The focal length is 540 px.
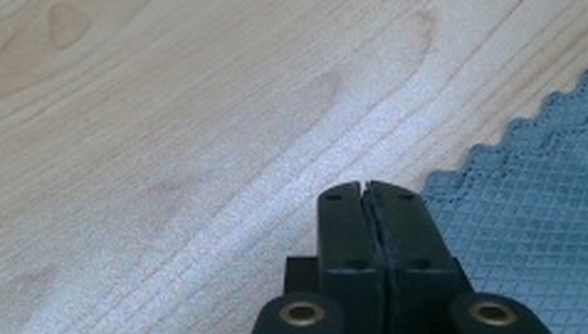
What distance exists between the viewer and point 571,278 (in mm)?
100

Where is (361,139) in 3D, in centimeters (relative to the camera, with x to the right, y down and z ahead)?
(1.7, -0.7, 13.3)

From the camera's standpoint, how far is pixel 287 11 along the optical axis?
0.151 m

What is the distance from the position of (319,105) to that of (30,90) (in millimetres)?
74

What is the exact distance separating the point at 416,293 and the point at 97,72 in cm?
10.5

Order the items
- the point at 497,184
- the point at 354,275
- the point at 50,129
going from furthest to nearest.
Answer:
1. the point at 50,129
2. the point at 497,184
3. the point at 354,275

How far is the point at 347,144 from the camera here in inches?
5.22

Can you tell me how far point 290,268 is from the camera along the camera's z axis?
0.090 m

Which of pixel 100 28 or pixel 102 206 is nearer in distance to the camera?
pixel 102 206

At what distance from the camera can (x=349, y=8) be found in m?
0.152

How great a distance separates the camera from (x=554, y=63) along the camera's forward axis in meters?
0.144

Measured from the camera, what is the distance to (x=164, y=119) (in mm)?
135

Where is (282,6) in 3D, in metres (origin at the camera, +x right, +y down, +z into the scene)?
(-0.003, -0.045, 0.152)

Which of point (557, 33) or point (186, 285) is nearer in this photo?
point (186, 285)

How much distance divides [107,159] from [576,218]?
0.106 metres

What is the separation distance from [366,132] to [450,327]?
7.3 centimetres

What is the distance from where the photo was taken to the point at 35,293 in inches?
4.57

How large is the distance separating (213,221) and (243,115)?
0.096 ft

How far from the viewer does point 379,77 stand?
0.465 ft

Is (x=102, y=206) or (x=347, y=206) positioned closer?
(x=347, y=206)

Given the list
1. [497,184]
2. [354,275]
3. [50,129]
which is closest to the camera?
[354,275]

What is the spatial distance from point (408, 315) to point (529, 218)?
0.047m

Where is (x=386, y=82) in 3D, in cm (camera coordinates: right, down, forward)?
(2.4, -2.2, 14.1)
